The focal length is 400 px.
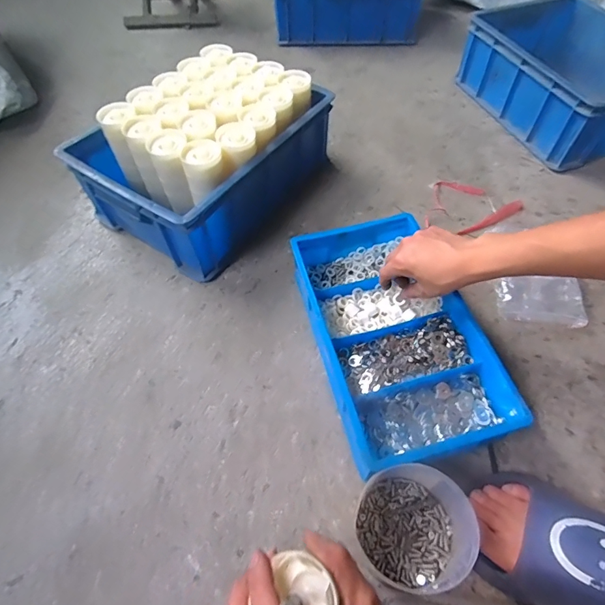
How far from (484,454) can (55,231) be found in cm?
81.2

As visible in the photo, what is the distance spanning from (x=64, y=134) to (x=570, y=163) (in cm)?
111.6

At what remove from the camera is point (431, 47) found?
114.2cm

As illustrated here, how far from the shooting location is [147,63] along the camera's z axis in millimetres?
1150

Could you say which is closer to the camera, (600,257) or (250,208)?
(600,257)

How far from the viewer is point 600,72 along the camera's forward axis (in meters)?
0.900

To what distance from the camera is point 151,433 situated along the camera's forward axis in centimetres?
54.1

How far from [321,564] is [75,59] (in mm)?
1391

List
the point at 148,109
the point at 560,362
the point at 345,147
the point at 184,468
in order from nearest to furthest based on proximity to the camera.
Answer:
the point at 184,468 → the point at 560,362 → the point at 148,109 → the point at 345,147

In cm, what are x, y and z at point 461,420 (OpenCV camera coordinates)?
(20.0, 14.9, 50.9)

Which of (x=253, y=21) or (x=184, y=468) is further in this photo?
(x=253, y=21)

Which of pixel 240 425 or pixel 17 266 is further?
pixel 17 266

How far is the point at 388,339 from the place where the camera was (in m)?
0.550

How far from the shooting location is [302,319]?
63.4 centimetres

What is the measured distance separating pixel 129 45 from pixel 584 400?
1412 millimetres

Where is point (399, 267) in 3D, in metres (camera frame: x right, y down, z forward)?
(0.123, -0.044, 0.512)

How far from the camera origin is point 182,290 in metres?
0.668

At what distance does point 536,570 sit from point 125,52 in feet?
4.806

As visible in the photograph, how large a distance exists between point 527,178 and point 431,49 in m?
0.567

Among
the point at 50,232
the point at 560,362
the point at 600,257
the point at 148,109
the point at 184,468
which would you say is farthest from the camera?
the point at 50,232

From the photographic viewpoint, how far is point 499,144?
34.63 inches

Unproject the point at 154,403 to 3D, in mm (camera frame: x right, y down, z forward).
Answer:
(-207, 141, 563)

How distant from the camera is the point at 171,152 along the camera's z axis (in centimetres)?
61.1
